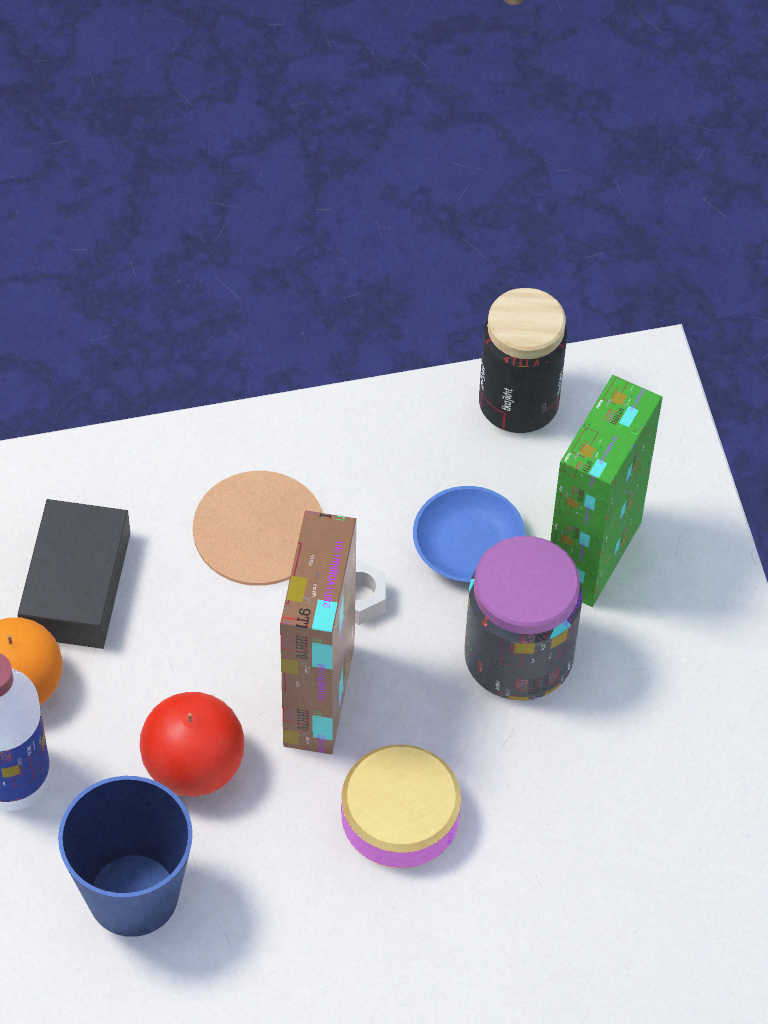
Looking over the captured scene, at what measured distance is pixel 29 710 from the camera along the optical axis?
2044mm

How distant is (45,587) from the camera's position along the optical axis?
7.184 feet

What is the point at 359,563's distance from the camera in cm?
222.2

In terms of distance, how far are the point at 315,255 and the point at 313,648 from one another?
146.2 centimetres

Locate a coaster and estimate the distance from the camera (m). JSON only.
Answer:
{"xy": [252, 526], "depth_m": 2.257}

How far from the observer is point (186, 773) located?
2091 millimetres

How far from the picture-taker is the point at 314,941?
208.1cm

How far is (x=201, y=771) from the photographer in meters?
2.091

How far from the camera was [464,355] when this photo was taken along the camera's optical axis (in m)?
3.366

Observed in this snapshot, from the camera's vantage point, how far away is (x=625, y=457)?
2094 mm

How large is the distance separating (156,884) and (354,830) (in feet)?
0.477

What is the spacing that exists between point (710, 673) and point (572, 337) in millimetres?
1224

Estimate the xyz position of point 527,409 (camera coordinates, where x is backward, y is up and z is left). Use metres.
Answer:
(-2.276, 0.079, -0.110)

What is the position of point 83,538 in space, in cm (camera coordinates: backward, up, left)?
(-221.3, -2.0, 22.4)

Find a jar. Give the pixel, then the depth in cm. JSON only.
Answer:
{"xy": [522, 360], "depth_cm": 222.6}

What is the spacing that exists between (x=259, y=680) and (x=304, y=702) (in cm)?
10.0

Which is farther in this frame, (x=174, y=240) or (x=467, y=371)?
(x=174, y=240)

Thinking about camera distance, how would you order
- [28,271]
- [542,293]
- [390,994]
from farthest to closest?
[28,271] → [542,293] → [390,994]

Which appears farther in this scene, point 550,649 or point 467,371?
point 467,371
